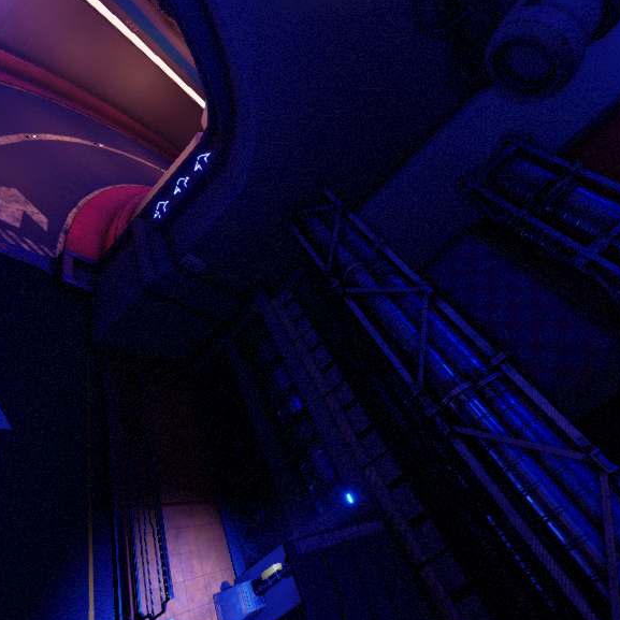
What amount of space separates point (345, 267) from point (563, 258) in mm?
7291

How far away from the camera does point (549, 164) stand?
13897 mm

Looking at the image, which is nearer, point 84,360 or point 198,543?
point 198,543

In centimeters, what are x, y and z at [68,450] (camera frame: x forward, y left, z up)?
(1036, 713, -414)

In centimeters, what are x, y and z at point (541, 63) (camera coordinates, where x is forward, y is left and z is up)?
(983, -678, 723)

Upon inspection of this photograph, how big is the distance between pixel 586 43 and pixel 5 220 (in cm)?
2209

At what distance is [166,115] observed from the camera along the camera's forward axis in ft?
140

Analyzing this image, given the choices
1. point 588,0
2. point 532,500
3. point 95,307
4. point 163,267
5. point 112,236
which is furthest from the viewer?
point 112,236

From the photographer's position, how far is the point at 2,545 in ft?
26.0

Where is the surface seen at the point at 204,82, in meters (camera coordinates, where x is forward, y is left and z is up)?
(13.63, 4.19, 9.11)

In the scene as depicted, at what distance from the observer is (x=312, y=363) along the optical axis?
491 inches

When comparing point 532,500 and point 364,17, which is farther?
point 364,17

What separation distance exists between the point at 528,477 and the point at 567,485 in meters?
1.12

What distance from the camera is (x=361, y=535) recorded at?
774cm

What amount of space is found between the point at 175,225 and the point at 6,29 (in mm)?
24868

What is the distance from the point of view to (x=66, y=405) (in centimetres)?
1128

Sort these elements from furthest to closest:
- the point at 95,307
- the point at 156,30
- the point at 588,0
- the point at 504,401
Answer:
the point at 156,30 > the point at 95,307 > the point at 588,0 > the point at 504,401

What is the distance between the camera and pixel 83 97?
33.3m

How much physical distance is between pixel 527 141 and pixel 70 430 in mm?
18897

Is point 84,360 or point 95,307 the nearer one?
point 84,360

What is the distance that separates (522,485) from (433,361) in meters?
3.06

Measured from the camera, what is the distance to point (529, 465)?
6893mm

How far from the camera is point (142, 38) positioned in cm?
3302
